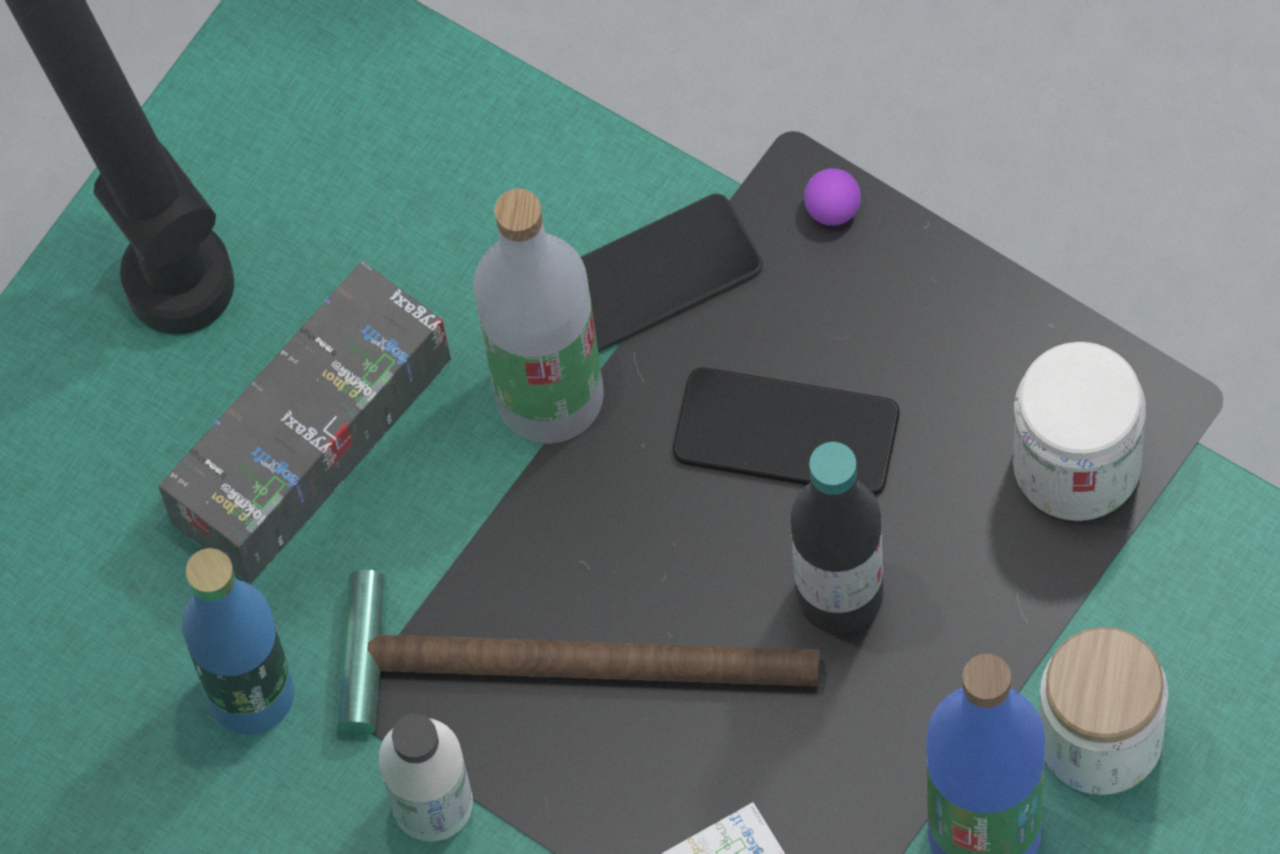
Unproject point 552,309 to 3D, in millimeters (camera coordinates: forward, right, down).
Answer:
(3648, -58, -78)

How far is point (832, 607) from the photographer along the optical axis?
12.202 ft

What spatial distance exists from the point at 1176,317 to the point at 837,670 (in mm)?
990

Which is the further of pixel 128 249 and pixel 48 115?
pixel 48 115

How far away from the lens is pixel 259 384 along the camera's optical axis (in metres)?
3.78

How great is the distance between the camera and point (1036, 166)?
185.67 inches

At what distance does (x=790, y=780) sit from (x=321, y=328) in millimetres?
451

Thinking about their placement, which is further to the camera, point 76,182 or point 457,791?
point 76,182

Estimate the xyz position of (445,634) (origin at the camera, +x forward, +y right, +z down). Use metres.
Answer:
(3.779, -0.133, 0.142)

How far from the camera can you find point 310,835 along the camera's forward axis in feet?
12.23

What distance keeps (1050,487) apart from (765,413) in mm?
215

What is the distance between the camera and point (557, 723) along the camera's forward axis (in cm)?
374.9

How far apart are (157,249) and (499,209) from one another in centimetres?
29.9

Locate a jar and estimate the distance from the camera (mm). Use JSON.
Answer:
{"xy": [1078, 431], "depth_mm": 3684}

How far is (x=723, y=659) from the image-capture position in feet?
12.25

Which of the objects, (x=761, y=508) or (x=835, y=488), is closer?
(x=835, y=488)

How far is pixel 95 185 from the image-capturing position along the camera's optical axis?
376.2cm

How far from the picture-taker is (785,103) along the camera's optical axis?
15.590ft
